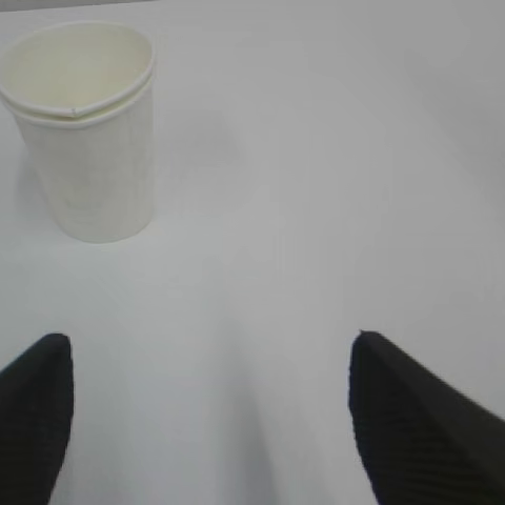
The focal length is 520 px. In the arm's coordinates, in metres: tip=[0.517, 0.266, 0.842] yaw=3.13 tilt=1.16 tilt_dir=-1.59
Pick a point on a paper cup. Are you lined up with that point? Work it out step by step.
Paper cup: at (80, 132)
Where the gripper would land if lowered vertically: (203, 502)
Error right in the image ≈ -0.049 m
Error up in the image ≈ 0.107 m
Image right, in the arm's axes = (cos(yaw), sin(yaw)) = (cos(3.13), sin(3.13)) = (-1.000, 0.012)
Image up, in the arm's axes = (-sin(yaw), cos(yaw)) = (-0.012, -1.000)
Move = error right · image right + error up · image up = -0.049 · (-1.000, 0.012) + 0.107 · (-0.012, -1.000) = (0.048, -0.108) m
Target = tip + move = (0.517, 0.266) + (0.048, -0.108) = (0.565, 0.158) m
Length of the move = √(0.048² + (-0.108)²) = 0.118 m
Lined up (within 0.02 m)? 0.118 ≥ 0.02, so no
